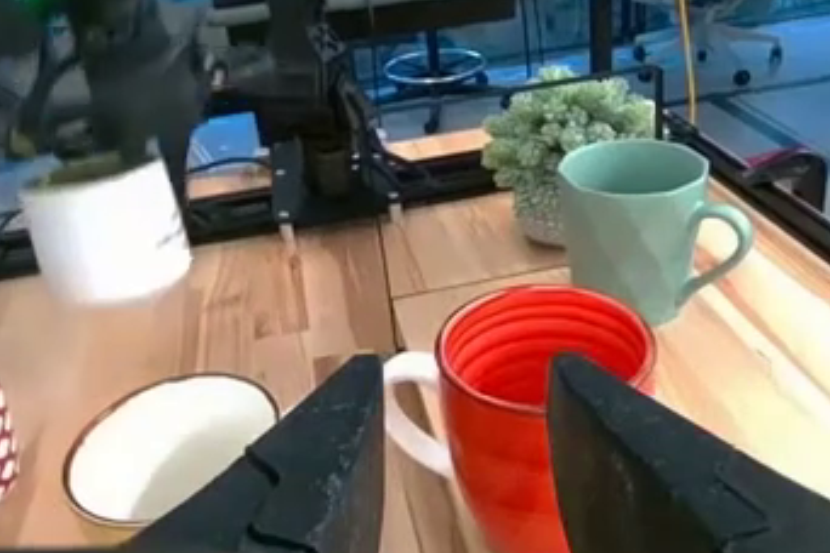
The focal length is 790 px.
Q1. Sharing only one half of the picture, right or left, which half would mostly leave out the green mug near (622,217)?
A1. Left.

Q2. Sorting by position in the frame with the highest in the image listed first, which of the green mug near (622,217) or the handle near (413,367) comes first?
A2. The green mug.

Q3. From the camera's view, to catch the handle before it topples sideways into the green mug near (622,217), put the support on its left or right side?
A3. Right.

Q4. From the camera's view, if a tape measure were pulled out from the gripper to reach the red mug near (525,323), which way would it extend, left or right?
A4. Right.

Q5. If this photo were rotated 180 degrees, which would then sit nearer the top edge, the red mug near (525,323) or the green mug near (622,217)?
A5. The red mug.

